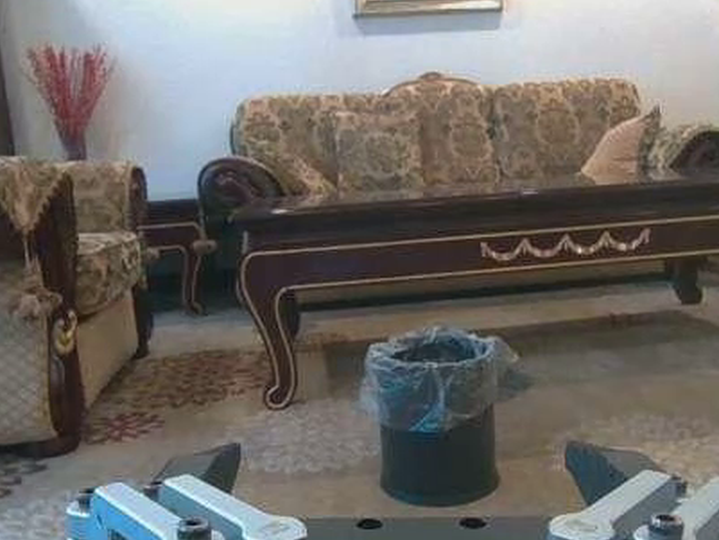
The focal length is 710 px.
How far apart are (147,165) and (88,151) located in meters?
0.316

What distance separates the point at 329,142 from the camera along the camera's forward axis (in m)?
3.437

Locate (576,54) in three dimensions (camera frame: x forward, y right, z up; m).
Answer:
(3.850, 1.178, 1.165)

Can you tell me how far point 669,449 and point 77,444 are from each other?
4.316 ft

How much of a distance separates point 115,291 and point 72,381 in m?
0.346

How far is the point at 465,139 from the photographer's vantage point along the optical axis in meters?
3.542

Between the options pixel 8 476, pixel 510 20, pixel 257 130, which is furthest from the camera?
pixel 510 20

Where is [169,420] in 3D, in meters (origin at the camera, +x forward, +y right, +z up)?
(1.789, -0.482, -0.384)

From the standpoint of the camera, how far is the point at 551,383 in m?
1.854

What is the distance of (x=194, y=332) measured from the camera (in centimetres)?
276.5

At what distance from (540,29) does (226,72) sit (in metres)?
1.683

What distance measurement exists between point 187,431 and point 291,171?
60.90 inches

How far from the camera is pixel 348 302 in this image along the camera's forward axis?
2901mm

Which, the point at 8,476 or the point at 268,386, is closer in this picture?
the point at 8,476

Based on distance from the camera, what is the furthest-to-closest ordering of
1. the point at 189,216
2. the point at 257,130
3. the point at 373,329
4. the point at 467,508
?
the point at 257,130
the point at 189,216
the point at 373,329
the point at 467,508

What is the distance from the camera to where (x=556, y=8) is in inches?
149.78

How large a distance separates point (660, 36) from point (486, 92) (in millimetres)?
1106

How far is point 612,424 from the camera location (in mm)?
1547

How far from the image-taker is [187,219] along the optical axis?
2.975 m

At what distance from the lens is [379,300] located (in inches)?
117.41

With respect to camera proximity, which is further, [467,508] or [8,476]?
[8,476]

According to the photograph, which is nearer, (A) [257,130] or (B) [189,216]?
(B) [189,216]

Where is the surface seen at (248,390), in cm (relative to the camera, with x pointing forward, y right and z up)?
(199.4, -31.3, -34.1)
